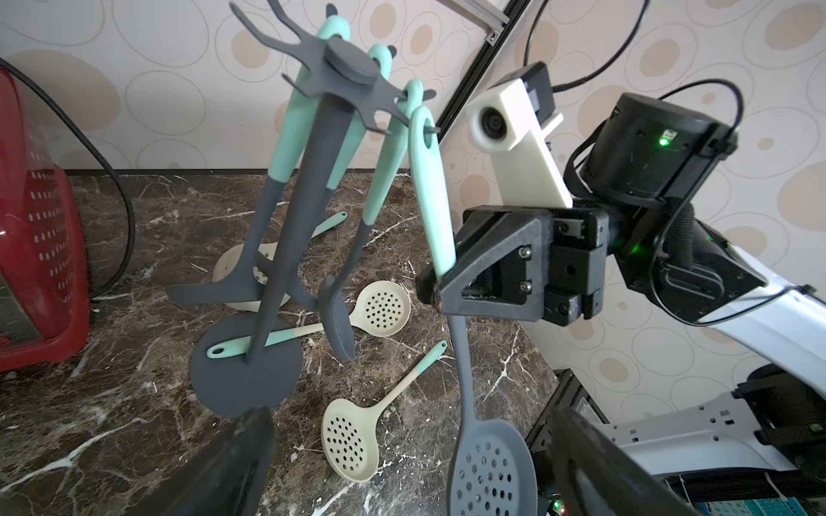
Input: Which is closer to the gripper's jaws: the kitchen utensil rack seen at (352,60), or the hook seen at (432,129)?
Output: the hook
